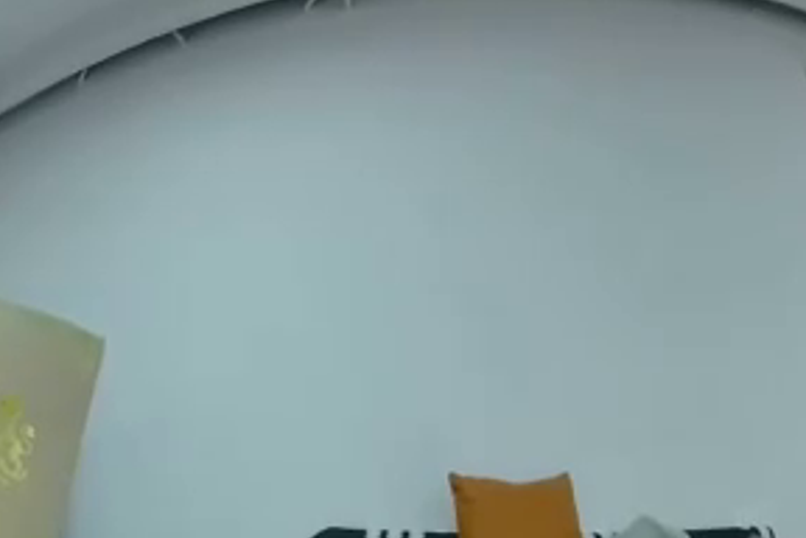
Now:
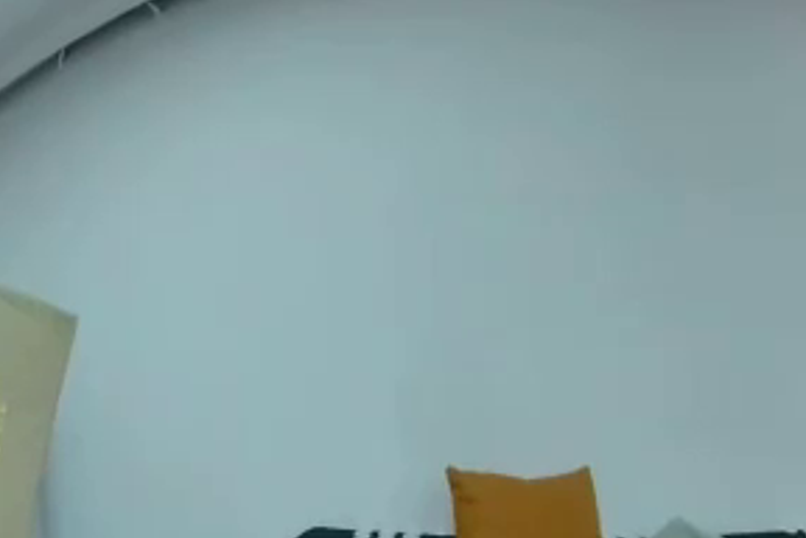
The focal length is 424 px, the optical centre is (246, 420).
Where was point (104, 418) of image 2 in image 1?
[126, 427]
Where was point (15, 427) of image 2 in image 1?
moved
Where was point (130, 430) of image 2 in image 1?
[151, 438]
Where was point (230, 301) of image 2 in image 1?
[252, 321]
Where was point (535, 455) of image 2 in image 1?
[523, 462]
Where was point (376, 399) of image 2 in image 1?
[385, 413]
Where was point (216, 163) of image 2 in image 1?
[239, 193]
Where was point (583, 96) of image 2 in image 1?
[571, 149]
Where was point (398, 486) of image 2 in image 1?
[404, 489]
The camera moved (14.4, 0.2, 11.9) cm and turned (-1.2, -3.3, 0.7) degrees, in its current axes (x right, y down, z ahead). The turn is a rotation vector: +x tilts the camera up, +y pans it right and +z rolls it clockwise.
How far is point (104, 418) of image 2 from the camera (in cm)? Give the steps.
Match in image 1: (126, 427)
Lens distortion: small
With the camera's turn undone = (126, 427) rotated by (1.2, 3.3, -0.7) degrees = (152, 419)
Shift in x = 152 - 104 = 48 px
Pixels from centre = 152 - 246 = -94 px
Depth = (focal length * move right - pixels from centre * move ahead) / shift = (424 * 14.4 - (-94) * 11.9) / 48 = (6105.6 - (-1118.6)) / 48 = 7224.2 / 48 = 150.5 cm
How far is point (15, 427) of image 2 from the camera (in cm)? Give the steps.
Match in image 1: it moved, so can't triangulate
Depth ~ 22.2 cm
